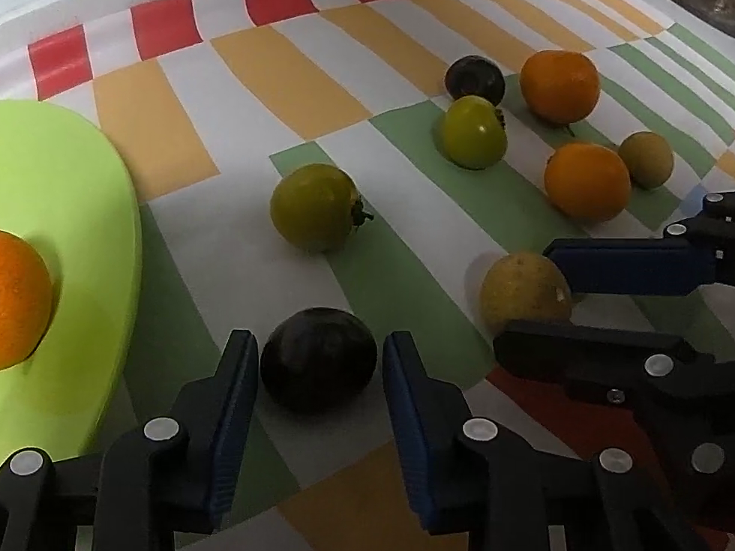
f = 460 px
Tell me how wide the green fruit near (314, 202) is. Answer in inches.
Somewhere near 1.1 inches.
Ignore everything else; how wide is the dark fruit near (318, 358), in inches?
Roughly 1.1 inches.
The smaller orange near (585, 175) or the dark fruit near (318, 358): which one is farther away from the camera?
The smaller orange, by depth.
